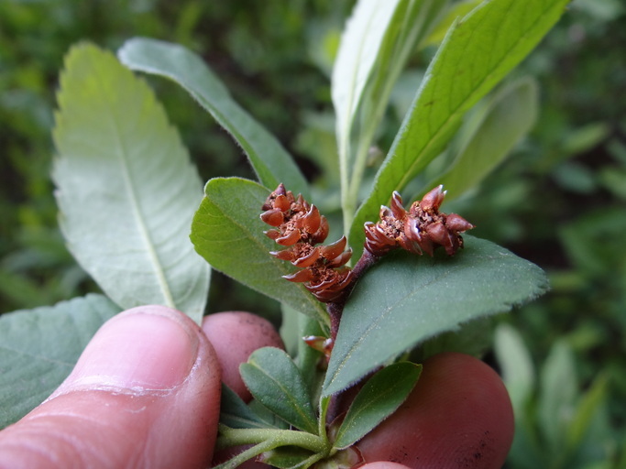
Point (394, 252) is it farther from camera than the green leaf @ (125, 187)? No.
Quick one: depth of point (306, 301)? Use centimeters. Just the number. 7.9
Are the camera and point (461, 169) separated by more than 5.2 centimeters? Yes.
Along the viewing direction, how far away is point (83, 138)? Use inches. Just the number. 4.0
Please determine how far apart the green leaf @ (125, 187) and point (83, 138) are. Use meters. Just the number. 0.009
